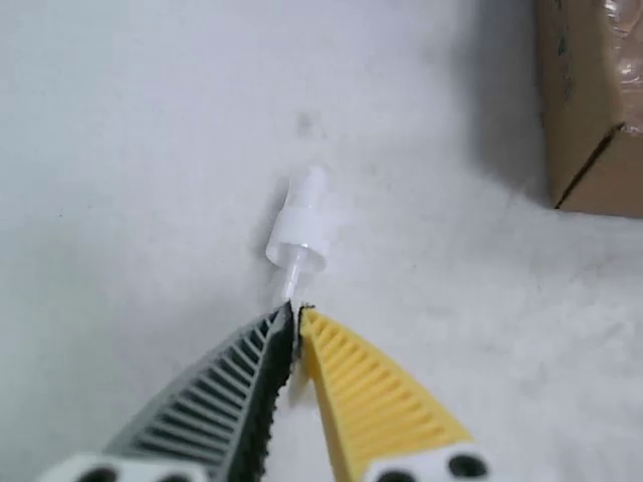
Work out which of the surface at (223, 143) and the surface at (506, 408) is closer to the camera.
the surface at (506, 408)
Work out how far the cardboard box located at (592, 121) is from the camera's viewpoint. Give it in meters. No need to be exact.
0.15 m
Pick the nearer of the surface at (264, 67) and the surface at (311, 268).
the surface at (311, 268)
